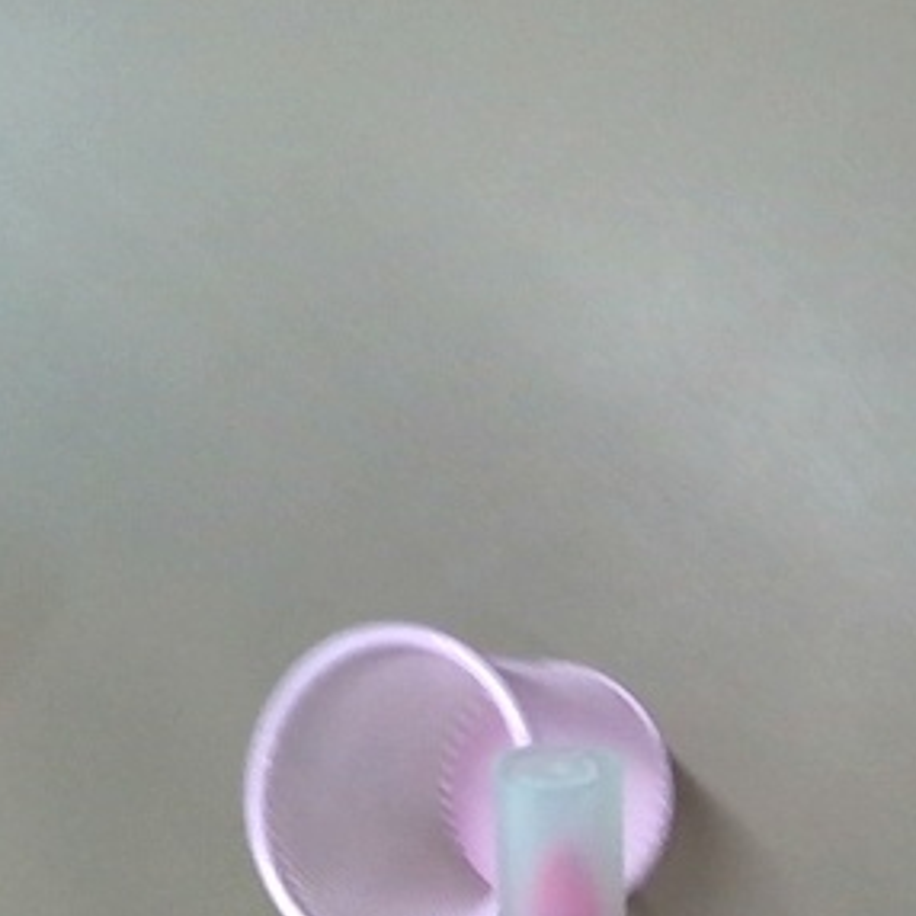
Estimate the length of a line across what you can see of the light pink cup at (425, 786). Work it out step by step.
Real size ≈ 12.4 cm
Edges: (253, 860), (630, 699)
Apparent size = √((630 - 253)² + (860 - 699)²) = 410 px
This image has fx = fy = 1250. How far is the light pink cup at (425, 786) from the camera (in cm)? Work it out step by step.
Distance = focal length × real size / apparent size = 1250 × 12.4 / 410 = 37.8 cm
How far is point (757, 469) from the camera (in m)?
0.39
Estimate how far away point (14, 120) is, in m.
0.54
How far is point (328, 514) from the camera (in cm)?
45.6
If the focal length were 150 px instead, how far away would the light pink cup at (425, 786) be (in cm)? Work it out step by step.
Distance = focal length × real size / apparent size = 150 × 12.4 / 410 = 4.5 cm
